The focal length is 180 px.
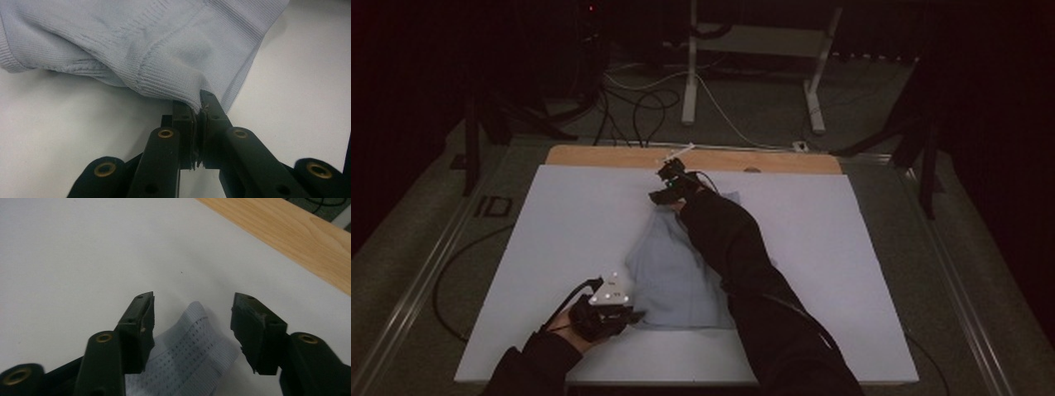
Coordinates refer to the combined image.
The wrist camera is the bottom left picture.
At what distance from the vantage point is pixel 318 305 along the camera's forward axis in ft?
0.49

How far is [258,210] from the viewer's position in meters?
0.23

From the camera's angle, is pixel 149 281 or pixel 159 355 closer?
pixel 159 355

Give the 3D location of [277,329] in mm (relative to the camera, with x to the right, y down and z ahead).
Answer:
(39, 12, 68)

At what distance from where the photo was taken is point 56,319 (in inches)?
6.10

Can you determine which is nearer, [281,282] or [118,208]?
[281,282]

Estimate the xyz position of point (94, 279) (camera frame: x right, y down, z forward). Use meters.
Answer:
(-0.076, -0.016, 0.170)

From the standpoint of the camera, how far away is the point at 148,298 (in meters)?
0.09

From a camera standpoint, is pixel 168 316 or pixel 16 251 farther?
pixel 16 251

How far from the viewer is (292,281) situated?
0.524 ft

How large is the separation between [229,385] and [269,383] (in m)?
0.03

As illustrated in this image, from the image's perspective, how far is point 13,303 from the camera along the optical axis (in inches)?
6.45

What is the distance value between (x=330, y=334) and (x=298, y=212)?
0.16 metres

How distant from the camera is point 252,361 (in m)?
0.08

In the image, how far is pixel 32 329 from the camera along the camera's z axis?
152 millimetres

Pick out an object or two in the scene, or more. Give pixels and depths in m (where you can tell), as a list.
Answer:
- wooden strip (290, 235): 0.206 m
- garment (195, 350)

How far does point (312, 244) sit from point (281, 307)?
106 millimetres
